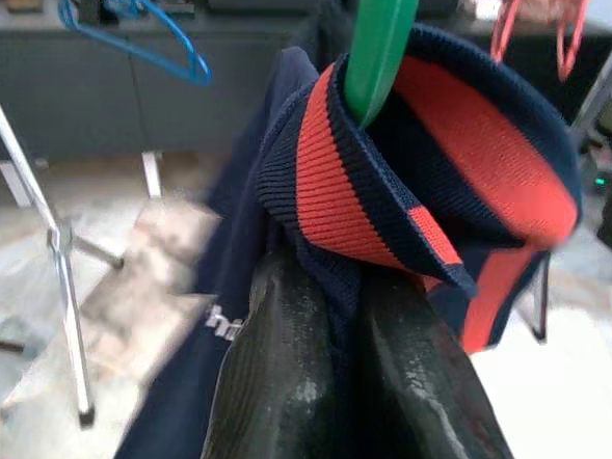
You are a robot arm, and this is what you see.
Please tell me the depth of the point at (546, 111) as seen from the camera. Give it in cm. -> 6.7 cm
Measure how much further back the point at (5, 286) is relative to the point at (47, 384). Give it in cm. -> 18.2 cm
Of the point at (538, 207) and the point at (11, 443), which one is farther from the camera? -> the point at (11, 443)
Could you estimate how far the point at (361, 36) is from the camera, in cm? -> 5.6 cm
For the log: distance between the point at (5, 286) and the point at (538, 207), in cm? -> 126.5 cm
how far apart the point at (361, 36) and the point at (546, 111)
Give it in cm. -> 3.3 cm
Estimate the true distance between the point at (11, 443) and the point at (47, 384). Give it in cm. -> 11.7 cm
